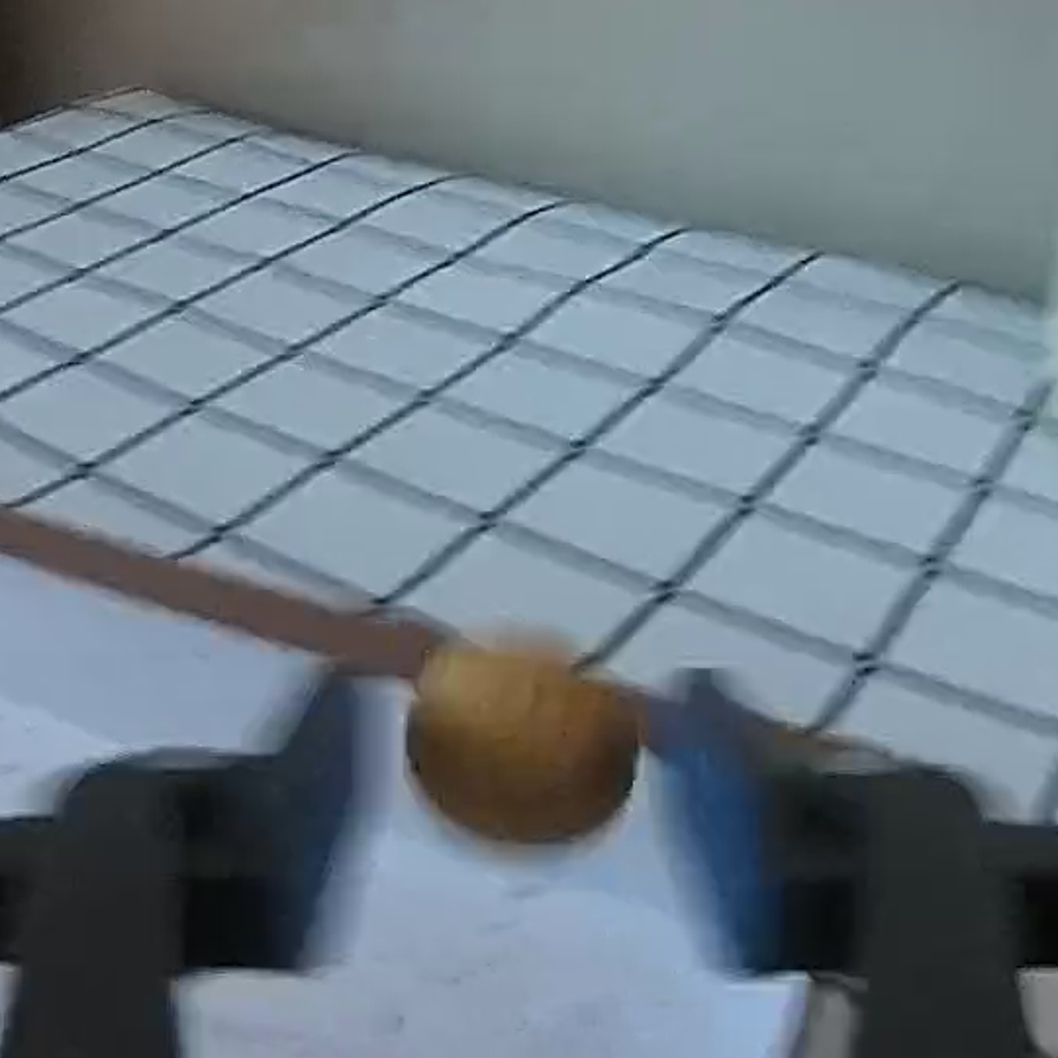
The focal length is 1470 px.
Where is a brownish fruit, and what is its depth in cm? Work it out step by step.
Location: (528, 751)
Edges: (524, 641), (524, 845)
Apparent span = 845 - 641 = 204 px
Actual span ≈ 1.9 cm
Distance = focal length × actual span / apparent span = 1470 × 1.9 / 204 = 13.7 cm
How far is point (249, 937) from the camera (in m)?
0.091
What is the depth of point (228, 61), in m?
0.637
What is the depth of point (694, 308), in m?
0.449
